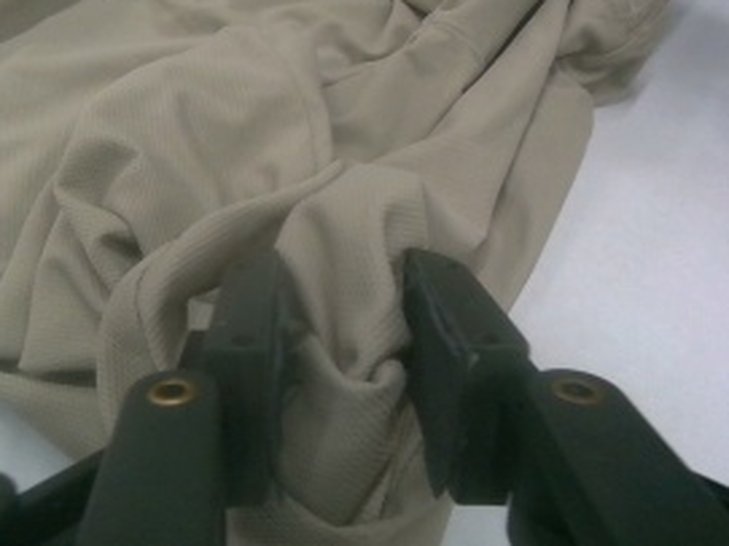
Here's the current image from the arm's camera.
Measured from the camera, the shorts at pixel (119, 143) is 140 millimetres away.
From where the picture was taken, the spot at (92, 278) is about 129 millimetres away.
The spot at (724, 391) appears at a camera distance of 180 millimetres.
Checking the spot at (25, 184) against the spot at (512, 55), the farther from the camera turns out to be the spot at (512, 55).
Measured point to point, the spot at (724, 391) and the spot at (488, 525) are 86 millimetres apart.
The depth of the spot at (203, 195) is 145 millimetres.
Measured in 3D, the distance from the spot at (644, 240) to the shorts at pixel (119, 143) is 171 millimetres.
Of the spot at (644, 240) and the spot at (488, 525), the camera is farther from the spot at (644, 240).
